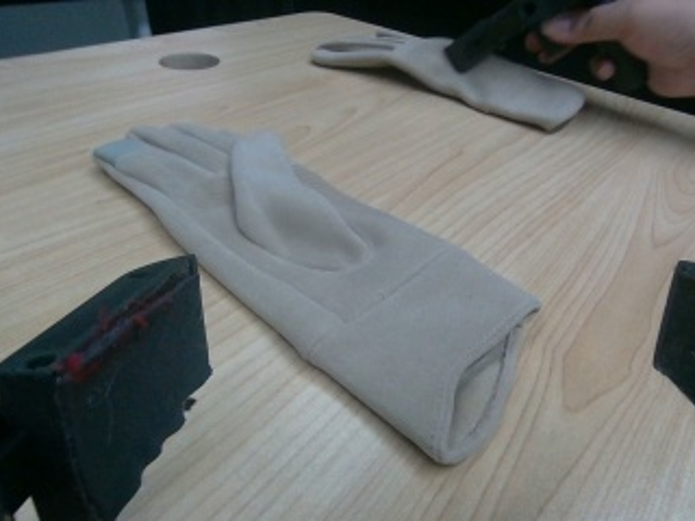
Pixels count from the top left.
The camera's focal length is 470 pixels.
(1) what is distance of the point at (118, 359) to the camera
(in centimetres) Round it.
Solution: Measured from the camera, the point at (118, 359) is 7 cm away.
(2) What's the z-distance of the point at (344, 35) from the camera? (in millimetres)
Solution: The distance between the lens and the point at (344, 35) is 518 mm.
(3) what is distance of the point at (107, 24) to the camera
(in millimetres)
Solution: Looking through the camera, the point at (107, 24) is about 1394 mm away.
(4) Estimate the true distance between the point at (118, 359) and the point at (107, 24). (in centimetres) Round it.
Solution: The segment joining the point at (118, 359) and the point at (107, 24) has a length of 163 cm.
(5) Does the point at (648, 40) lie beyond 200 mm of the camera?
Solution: yes
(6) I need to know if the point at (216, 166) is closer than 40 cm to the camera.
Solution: yes
